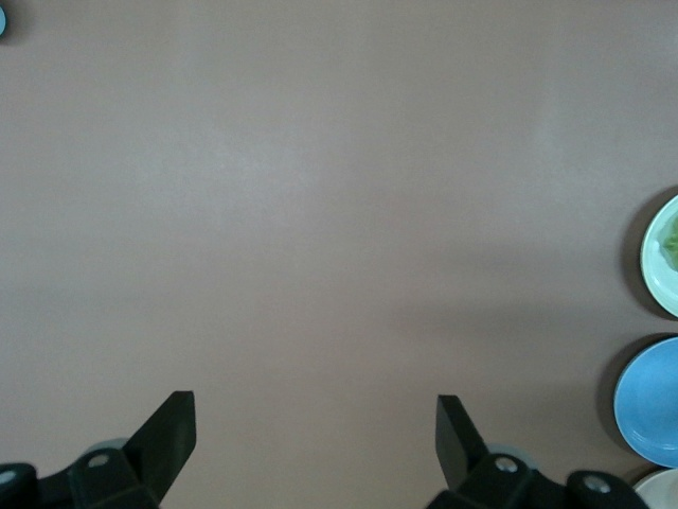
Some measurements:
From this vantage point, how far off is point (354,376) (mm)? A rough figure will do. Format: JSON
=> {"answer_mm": 619}
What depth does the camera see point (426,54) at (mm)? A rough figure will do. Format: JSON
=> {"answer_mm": 563}
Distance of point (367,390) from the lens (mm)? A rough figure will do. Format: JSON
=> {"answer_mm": 620}
